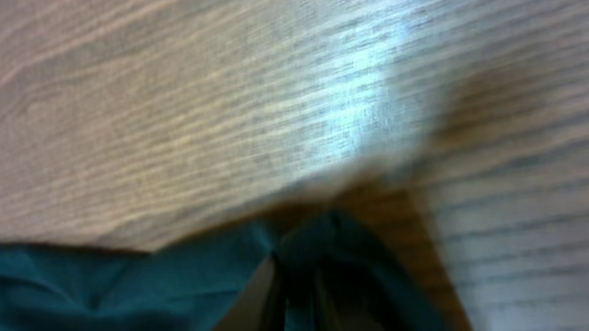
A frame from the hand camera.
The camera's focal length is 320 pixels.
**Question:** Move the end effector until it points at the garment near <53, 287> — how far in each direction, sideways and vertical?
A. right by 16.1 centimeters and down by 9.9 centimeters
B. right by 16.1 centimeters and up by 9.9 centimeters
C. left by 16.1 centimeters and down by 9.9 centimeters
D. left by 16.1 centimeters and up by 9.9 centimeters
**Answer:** C. left by 16.1 centimeters and down by 9.9 centimeters

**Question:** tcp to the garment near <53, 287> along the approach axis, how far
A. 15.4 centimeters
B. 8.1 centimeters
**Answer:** B. 8.1 centimeters

